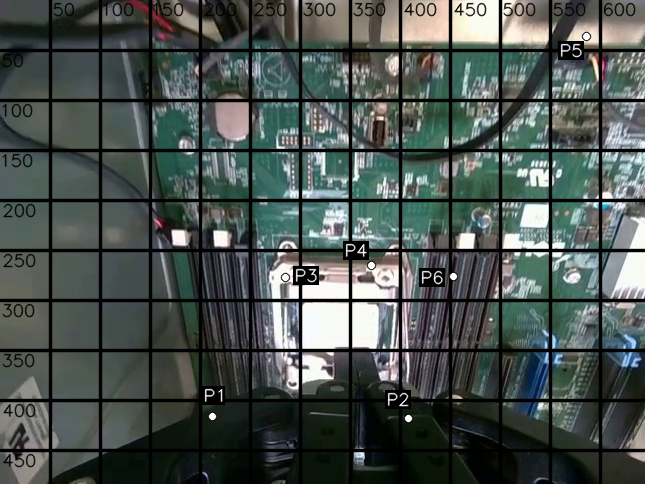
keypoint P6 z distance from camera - 20 cm.
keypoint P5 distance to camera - 17 cm.
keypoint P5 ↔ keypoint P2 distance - 18 cm.
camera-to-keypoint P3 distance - 21 cm.
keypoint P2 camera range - 9 cm.
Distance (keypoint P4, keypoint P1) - 13 cm.
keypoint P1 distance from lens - 9 cm.
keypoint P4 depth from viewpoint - 20 cm.
